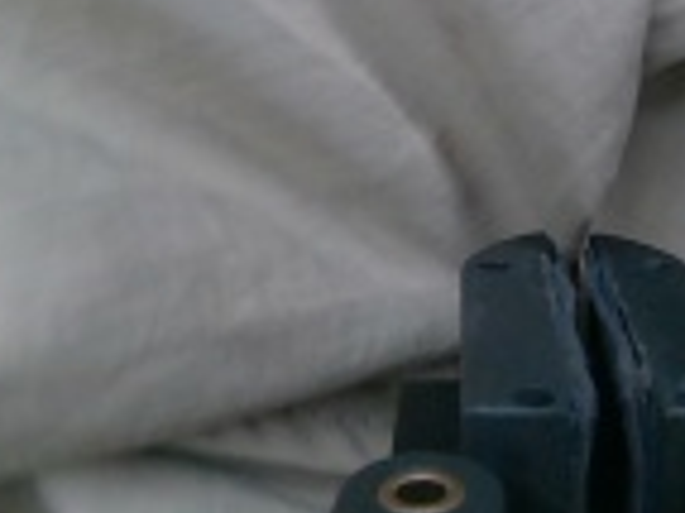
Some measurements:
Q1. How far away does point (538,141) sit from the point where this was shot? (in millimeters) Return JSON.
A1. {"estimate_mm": 98}

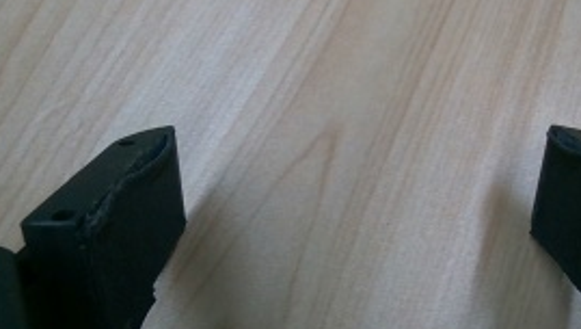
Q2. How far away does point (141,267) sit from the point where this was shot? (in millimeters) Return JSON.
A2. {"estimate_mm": 77}

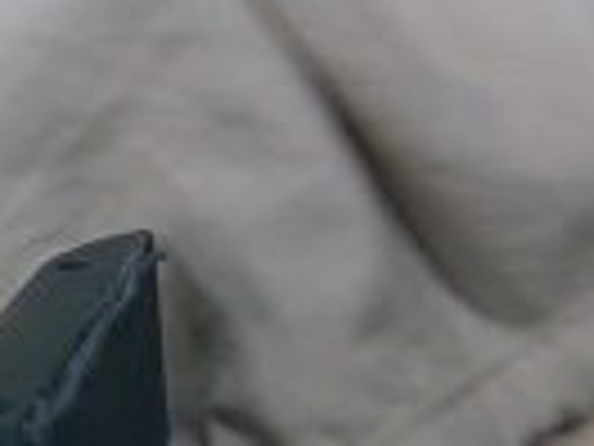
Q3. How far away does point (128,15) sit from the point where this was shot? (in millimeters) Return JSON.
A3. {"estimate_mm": 139}

